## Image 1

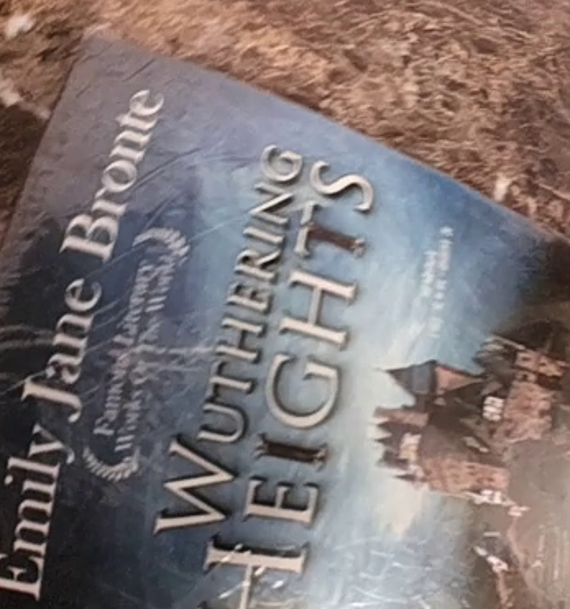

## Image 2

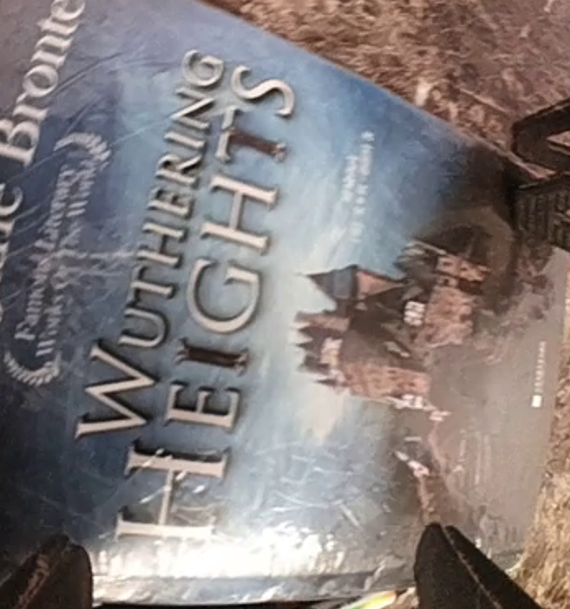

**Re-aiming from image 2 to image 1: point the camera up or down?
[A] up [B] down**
[A]

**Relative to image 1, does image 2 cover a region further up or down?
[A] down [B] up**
[A]

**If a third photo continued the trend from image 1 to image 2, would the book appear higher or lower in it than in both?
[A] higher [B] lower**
[A]

